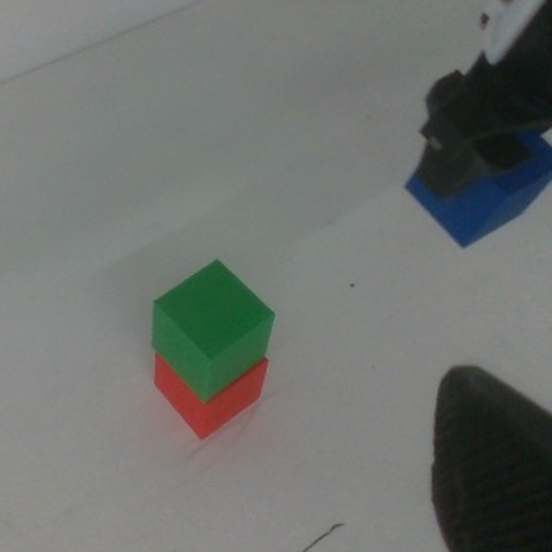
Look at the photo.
Prompt: will need to grip the green cube at pixel column 212, row 323, how wide is it
Answer in a sentence.
Response: It measures about 6.6 centimeters.

Prompt: Compute the depth of the green cube at pixel column 212, row 323 in camera coordinates. Tell me briefly.
Response: About 44.5 centimeters from the camera.

Prompt: What's the depth to the blue cube at pixel column 469, row 214? Answer in a sentence.
Response: I'd say 41.2 centimeters.

